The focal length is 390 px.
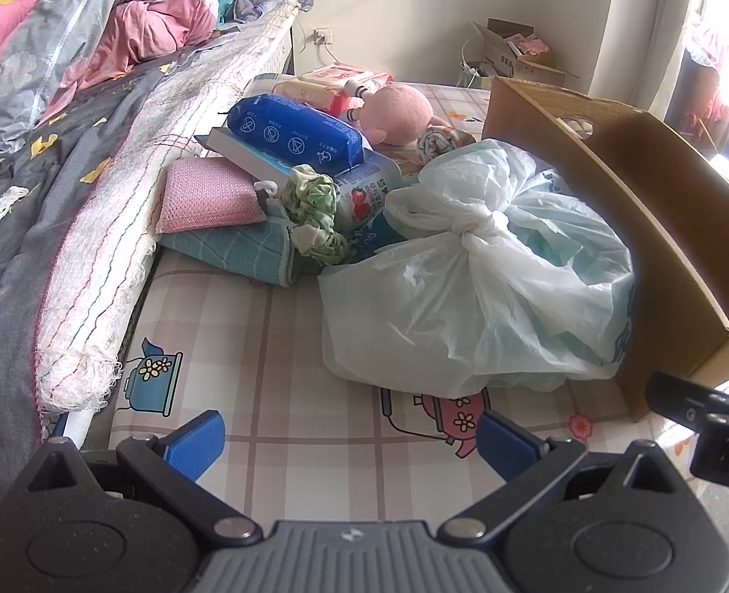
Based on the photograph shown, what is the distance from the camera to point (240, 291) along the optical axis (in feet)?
0.966

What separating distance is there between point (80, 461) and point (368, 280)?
0.585 ft

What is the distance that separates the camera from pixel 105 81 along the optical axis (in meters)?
0.741

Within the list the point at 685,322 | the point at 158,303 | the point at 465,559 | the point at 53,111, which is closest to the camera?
the point at 465,559

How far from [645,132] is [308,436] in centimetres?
58.8

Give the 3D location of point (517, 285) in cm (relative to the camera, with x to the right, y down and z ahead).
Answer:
(8.2, -0.7, 19.7)

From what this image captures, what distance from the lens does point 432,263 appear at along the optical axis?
21.6cm

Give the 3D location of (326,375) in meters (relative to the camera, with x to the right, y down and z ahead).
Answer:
(-0.025, 0.051, 0.252)

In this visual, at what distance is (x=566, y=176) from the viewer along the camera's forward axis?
29.2cm

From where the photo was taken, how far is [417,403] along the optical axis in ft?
0.792

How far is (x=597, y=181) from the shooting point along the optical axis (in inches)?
10.01

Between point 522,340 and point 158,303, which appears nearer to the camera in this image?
point 522,340

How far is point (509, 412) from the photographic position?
0.237 metres

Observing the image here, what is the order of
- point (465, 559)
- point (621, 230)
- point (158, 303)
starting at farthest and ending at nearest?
point (158, 303) → point (621, 230) → point (465, 559)

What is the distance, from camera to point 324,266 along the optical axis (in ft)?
0.919

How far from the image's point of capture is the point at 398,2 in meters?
1.484

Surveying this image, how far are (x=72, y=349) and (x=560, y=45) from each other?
2.046m

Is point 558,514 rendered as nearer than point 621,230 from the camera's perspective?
Yes

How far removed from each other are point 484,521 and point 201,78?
2.285ft

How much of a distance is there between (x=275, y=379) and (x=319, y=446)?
0.055 metres

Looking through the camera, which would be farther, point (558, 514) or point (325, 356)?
point (325, 356)

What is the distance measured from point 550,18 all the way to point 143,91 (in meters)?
1.849

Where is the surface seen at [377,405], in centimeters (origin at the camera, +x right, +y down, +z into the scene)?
(0.9, 6.9, 23.9)
